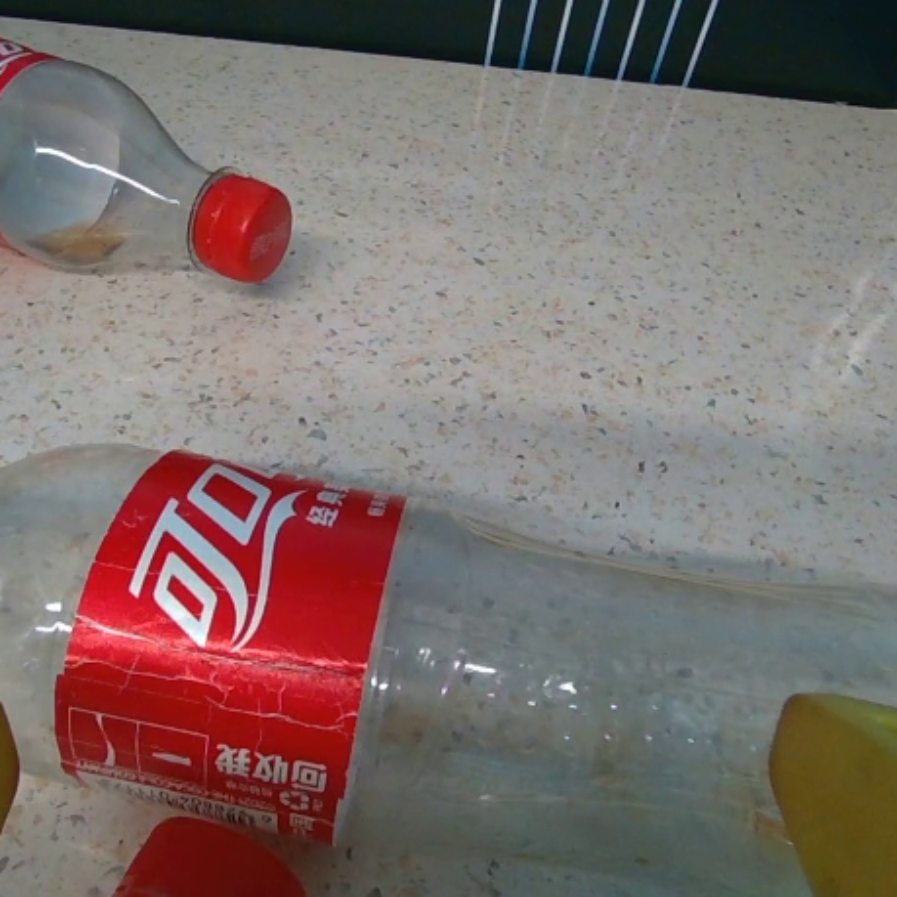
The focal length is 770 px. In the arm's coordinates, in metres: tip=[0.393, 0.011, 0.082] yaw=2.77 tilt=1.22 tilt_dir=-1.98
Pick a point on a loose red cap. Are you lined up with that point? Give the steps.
Loose red cap: pixel (202, 876)
Where the gripper would land, going straight down: (370, 827)
Gap right in the picture ≈ -0.026 m
Gap up in the picture ≈ -0.005 m
Picture right, in the arm's axes = (cos(yaw), sin(yaw)) = (cos(2.77), sin(2.77)) = (-0.932, 0.363)
Picture up, in the arm's axes = (-sin(yaw), cos(yaw)) = (-0.363, -0.932)
Move = gap right × picture right + gap up × picture up = -0.026 × (-0.932, 0.363) + (-0.005) × (-0.363, -0.932) = (0.026, -0.005) m
Goal = tip + move = (0.393, 0.011) + (0.026, -0.005) = (0.419, 0.006) m
Length of the move = √(0.026² + (-0.005)²) = 0.026 m
Lined up (within 0.02 m)? 0.026 ≥ 0.02, so no
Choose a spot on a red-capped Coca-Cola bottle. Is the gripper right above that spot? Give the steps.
Red-capped Coca-Cola bottle: pixel (6, 143)
Where the gripper would land, going straight down: (370, 827)
Gap right in the picture ≈ -0.111 m
Gap up in the picture ≈ 0.179 m
Picture right, in the arm's axes = (cos(yaw), sin(yaw)) = (cos(2.77), sin(2.77)) = (-0.932, 0.363)
Picture up, in the arm's axes = (-sin(yaw), cos(yaw)) = (-0.363, -0.932)
Move = gap right × picture right + gap up × picture up = -0.111 × (-0.932, 0.363) + 0.179 × (-0.363, -0.932) = (0.038, -0.207) m
Goal = tip + move = (0.393, 0.011) + (0.038, -0.207) = (0.431, -0.196) m
Length of the move = √(0.038² + (-0.207)²) = 0.210 m
Lined up (within 0.02 m)? 0.210 ≥ 0.02, so no
